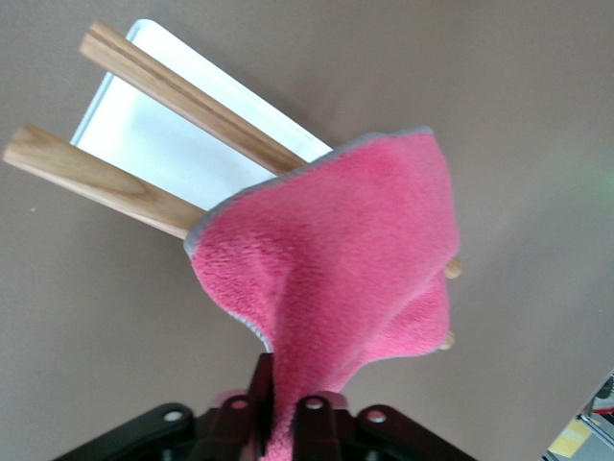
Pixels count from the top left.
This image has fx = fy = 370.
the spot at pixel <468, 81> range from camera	0.312 m
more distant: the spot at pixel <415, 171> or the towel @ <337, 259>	The spot at pixel <415, 171>
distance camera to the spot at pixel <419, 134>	0.168 m
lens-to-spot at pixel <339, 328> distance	0.130 m
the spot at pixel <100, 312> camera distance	0.279 m
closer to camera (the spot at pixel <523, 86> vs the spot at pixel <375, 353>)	The spot at pixel <375, 353>
